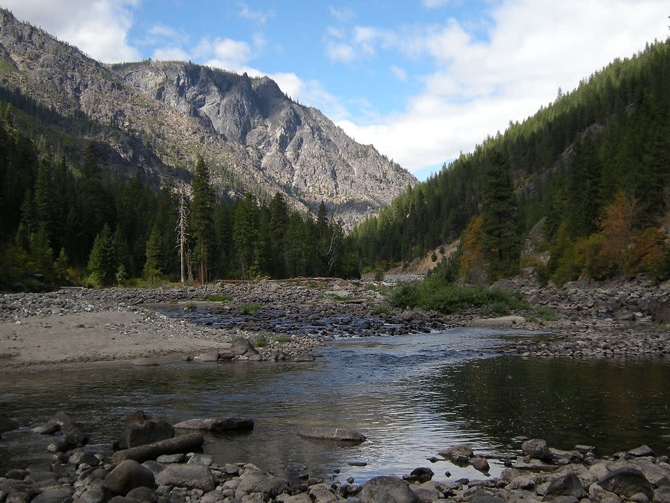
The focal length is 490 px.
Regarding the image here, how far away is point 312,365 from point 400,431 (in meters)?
8.36

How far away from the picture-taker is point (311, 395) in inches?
549

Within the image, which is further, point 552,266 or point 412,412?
point 552,266

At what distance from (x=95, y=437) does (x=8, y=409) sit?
3648 mm

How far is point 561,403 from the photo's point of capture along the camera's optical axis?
12882 mm

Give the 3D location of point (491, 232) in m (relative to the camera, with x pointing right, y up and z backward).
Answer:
(18.51, 2.28, -58.23)

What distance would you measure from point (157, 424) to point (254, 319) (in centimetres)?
2547

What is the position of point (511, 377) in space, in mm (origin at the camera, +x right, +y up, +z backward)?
(5926, -4236, -16499)

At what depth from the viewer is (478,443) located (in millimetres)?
10007

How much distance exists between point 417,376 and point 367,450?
7806mm

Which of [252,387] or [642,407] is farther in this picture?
[252,387]

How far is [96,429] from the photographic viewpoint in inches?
417

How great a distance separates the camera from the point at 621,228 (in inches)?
2054

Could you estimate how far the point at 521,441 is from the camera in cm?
996

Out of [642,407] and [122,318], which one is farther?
[122,318]

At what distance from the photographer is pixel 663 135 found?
5593 centimetres

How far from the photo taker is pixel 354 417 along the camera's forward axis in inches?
467

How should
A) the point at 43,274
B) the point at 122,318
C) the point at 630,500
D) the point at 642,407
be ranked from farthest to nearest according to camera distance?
the point at 43,274, the point at 122,318, the point at 642,407, the point at 630,500

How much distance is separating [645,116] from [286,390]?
78.1m

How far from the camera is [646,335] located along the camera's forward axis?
25.0 m

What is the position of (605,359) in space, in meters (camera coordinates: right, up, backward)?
(10.97, -4.39, -19.89)

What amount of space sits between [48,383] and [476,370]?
46.7 ft

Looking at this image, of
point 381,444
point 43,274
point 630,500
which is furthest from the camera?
point 43,274
